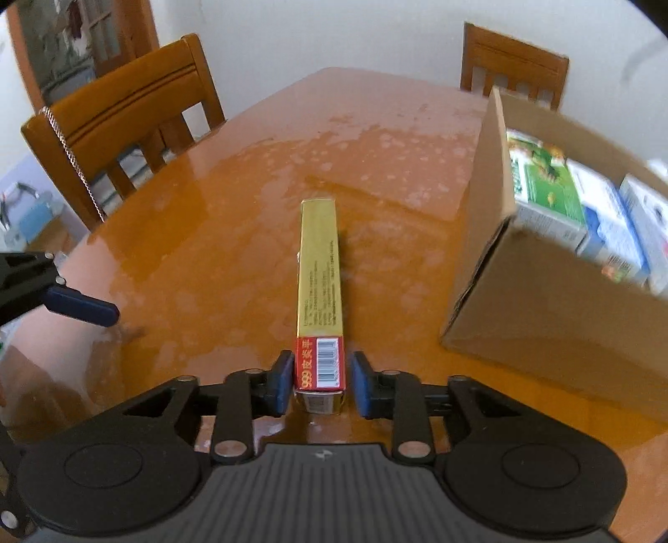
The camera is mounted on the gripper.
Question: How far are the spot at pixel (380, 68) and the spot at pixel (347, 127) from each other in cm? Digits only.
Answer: 90.5

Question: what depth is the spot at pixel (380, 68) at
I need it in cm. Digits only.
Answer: 96.6

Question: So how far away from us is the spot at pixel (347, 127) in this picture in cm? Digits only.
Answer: 34.8

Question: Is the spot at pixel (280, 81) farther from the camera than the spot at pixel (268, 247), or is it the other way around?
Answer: spot at pixel (280, 81)

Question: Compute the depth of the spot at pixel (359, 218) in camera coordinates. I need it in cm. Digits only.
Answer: 24.4

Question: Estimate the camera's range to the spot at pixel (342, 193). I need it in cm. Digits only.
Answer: 26.5

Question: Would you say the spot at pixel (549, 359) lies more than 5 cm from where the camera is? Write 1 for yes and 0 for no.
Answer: 1

